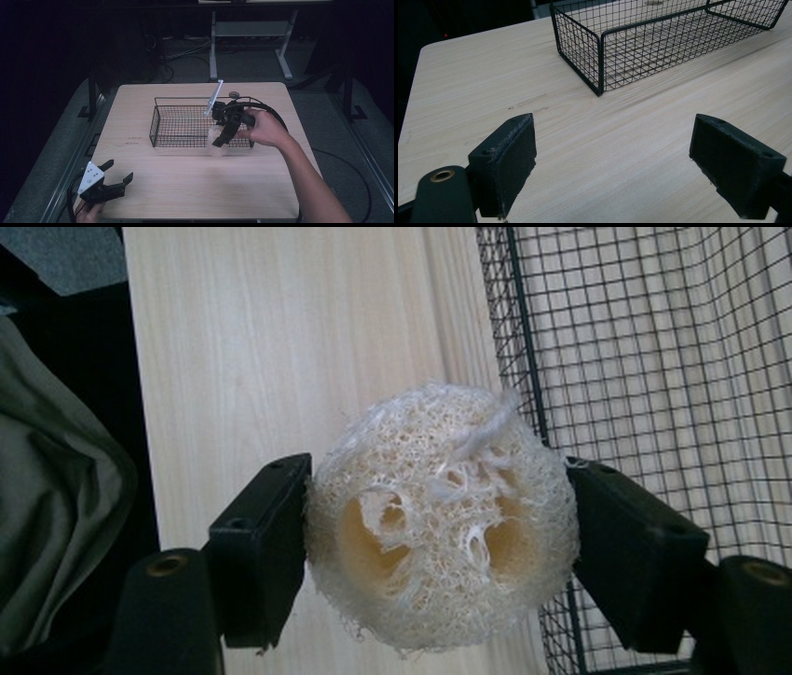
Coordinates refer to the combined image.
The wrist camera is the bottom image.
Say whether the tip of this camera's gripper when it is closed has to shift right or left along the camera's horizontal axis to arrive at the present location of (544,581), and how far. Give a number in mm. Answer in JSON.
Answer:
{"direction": "right", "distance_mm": 19}

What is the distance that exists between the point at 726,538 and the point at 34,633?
1.762ft

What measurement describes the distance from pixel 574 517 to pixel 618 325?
23.9cm

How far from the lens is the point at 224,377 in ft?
0.93

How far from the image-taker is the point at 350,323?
28.0cm

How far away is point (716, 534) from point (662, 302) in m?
0.15

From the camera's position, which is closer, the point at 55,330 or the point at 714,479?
the point at 714,479

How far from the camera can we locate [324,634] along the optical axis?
268 mm

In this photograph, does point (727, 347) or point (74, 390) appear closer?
point (727, 347)

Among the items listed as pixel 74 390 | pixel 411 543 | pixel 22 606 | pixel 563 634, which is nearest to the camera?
pixel 411 543

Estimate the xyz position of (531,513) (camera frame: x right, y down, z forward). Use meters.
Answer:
(0.025, 0.012, 0.074)

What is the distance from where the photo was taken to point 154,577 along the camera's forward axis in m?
0.06

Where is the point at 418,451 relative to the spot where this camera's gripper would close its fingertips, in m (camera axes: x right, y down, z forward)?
(-0.005, -0.006, -0.041)

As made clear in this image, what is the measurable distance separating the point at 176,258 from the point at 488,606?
1.059 feet

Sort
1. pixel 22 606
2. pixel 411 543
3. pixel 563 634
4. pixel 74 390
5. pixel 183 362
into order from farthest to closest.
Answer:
1. pixel 74 390
2. pixel 22 606
3. pixel 183 362
4. pixel 563 634
5. pixel 411 543

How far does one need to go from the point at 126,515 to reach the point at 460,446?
0.41 meters

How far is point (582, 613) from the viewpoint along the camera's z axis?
26.2 cm

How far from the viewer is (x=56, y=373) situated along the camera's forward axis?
378 millimetres

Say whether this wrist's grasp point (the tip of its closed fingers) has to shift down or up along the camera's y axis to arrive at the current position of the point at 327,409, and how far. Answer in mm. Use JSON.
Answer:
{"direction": "up", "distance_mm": 35}

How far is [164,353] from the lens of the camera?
28.5cm

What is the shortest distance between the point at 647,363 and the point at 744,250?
3.86 inches

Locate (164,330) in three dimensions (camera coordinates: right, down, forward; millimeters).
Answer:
(-163, -85, 286)

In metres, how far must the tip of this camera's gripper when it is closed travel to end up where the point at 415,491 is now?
0.04

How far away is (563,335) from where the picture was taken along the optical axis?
0.27 meters

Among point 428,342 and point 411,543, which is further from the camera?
point 428,342

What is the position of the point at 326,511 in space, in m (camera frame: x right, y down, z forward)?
(-0.013, 0.012, 0.078)

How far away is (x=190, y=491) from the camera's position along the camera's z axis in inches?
10.96
